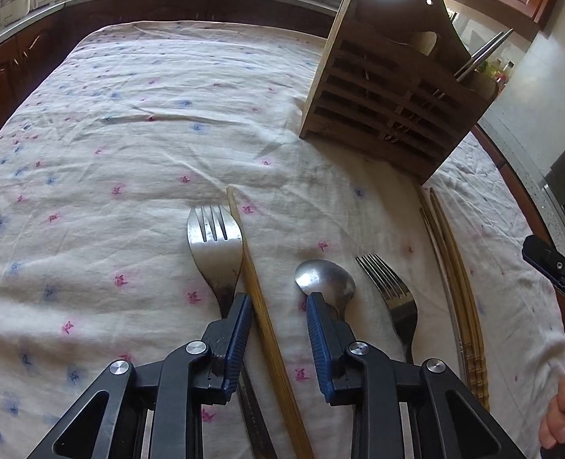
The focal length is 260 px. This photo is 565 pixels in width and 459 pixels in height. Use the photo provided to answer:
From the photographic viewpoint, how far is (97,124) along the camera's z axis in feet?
0.538

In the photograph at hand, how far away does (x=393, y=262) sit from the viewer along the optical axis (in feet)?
0.557

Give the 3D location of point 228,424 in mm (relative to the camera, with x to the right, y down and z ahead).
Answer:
(-23, 87, 90)

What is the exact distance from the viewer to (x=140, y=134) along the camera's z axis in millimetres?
169

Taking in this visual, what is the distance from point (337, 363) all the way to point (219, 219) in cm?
9.9

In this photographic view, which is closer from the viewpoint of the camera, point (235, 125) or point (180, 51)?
point (235, 125)

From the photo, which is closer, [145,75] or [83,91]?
[83,91]

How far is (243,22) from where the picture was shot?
842 millimetres

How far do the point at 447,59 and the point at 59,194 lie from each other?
1.124 feet

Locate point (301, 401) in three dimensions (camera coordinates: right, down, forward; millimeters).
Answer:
(10, 83, 106)

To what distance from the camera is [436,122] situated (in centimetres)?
18.4

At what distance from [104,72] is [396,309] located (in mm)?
376

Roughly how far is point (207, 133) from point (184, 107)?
44mm

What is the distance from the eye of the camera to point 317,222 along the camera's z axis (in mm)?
168

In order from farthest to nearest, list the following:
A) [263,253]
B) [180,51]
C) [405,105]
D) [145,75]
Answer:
[180,51] > [145,75] > [405,105] > [263,253]

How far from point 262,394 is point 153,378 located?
0.194 feet

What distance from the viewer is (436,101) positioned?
16.8cm

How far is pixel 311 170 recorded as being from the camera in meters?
0.196

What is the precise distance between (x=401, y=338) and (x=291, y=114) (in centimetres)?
21.3

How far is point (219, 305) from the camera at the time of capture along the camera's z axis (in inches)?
4.66

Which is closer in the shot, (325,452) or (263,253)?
(325,452)

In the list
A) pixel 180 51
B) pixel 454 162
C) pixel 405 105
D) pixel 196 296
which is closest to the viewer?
pixel 196 296

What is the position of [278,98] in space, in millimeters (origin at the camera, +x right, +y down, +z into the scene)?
(-3, -139, 250)
